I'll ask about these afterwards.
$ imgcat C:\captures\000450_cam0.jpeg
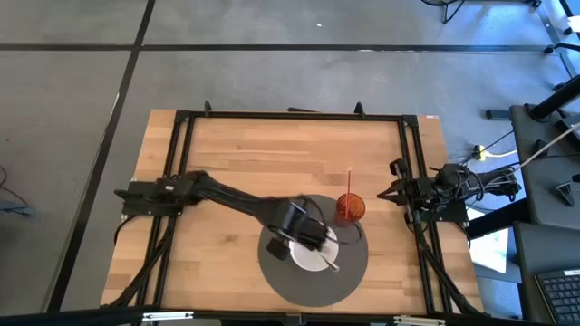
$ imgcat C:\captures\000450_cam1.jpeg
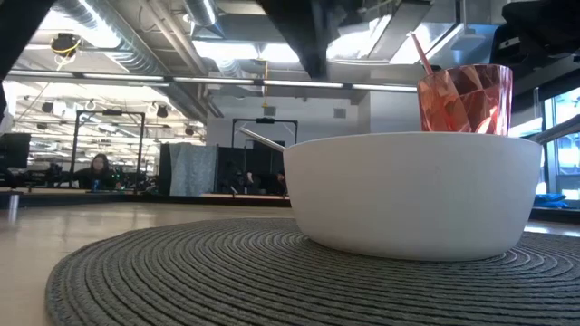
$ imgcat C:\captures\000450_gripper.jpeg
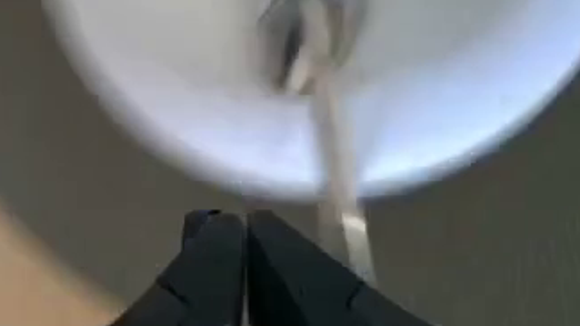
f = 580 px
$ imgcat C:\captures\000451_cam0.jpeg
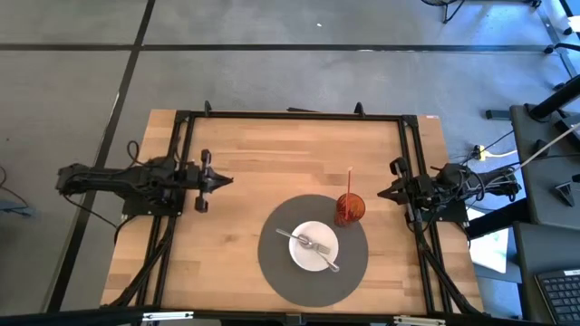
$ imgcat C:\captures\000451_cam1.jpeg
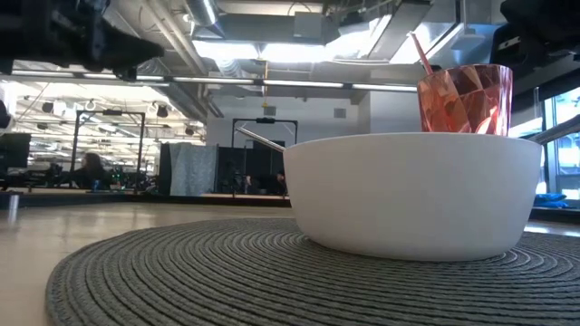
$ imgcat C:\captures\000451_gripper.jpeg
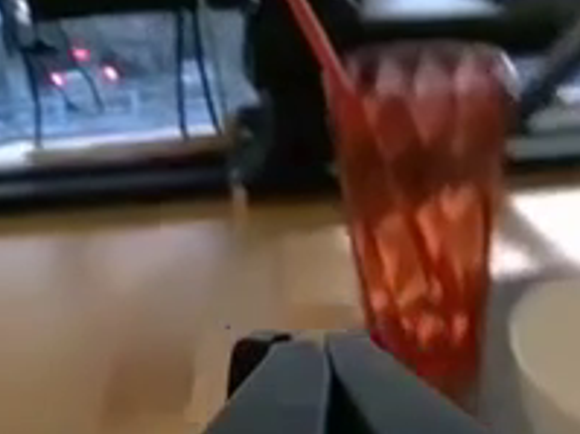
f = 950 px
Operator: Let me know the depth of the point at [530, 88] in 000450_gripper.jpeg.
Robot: 17.0 cm
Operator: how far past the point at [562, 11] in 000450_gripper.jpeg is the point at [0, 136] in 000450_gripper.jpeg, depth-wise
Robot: 8.1 cm
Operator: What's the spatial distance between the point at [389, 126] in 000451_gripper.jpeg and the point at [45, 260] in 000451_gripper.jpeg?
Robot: 34.2 cm
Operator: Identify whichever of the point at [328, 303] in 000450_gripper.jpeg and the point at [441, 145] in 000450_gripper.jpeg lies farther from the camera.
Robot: The point at [441, 145] in 000450_gripper.jpeg
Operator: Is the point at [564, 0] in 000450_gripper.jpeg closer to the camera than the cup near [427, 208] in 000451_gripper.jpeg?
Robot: Yes
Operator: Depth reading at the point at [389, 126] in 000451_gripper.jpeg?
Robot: 43.9 cm
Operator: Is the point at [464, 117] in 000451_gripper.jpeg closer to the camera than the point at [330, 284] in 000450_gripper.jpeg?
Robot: No
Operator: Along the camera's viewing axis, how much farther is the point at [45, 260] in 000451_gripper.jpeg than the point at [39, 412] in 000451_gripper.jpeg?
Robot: 18.5 cm
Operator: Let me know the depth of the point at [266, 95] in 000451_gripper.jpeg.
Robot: 73.6 cm
